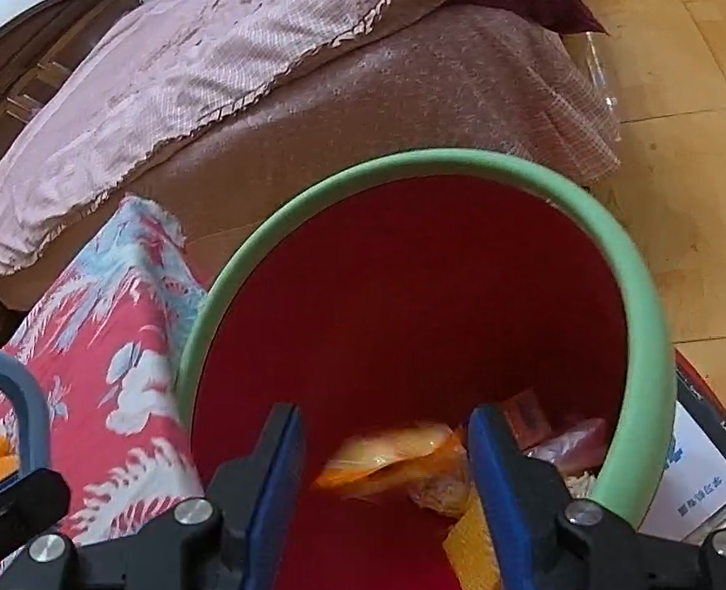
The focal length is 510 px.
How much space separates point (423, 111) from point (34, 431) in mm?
543

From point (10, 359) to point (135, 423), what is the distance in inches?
3.15

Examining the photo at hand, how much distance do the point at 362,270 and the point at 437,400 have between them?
14.1 cm

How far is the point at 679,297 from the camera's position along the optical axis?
2.124 feet

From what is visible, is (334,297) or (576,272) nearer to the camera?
(576,272)

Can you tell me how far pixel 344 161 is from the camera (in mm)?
666

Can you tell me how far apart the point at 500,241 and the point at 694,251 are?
60.3 cm

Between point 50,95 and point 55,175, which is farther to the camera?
point 50,95

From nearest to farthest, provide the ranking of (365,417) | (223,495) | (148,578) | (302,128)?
(148,578)
(223,495)
(365,417)
(302,128)

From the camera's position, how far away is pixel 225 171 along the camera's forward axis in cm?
73.7

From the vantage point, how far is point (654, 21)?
1.003 m

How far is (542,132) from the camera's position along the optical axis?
574 mm

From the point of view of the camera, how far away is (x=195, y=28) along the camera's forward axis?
116.5cm

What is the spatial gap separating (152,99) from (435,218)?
777 mm

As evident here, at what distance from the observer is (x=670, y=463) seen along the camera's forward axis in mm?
310

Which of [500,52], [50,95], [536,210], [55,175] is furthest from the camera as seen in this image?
[50,95]

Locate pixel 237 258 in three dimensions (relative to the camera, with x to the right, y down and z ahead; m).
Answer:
(-0.072, -0.020, 0.286)

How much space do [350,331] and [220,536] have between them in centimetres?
25.9

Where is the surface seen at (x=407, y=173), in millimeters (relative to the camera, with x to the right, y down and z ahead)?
(23, -62, 255)

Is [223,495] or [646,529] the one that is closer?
[223,495]

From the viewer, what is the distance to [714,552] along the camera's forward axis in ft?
0.193

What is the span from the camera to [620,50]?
100.6cm

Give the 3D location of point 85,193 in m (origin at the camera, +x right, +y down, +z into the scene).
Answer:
(-0.577, -0.208, 0.930)
